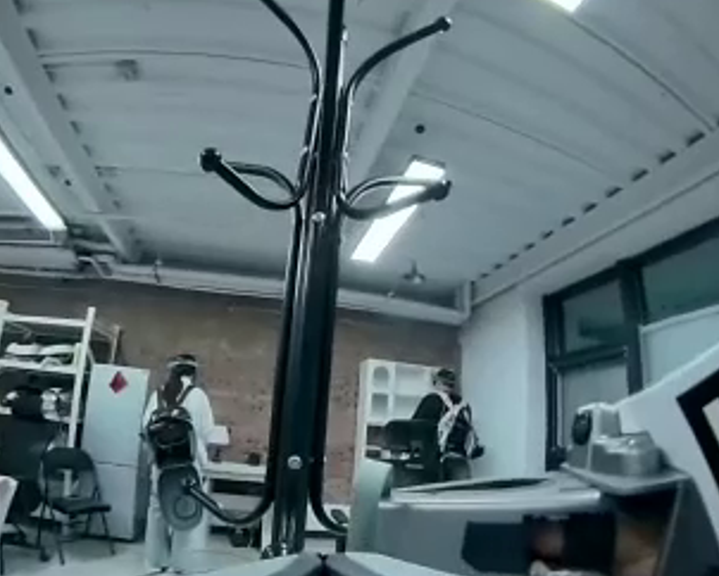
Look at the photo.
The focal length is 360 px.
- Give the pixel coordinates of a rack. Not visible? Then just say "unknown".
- [317, 255]
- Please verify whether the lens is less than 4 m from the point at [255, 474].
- yes
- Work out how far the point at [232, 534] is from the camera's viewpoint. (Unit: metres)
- ~2.65 m
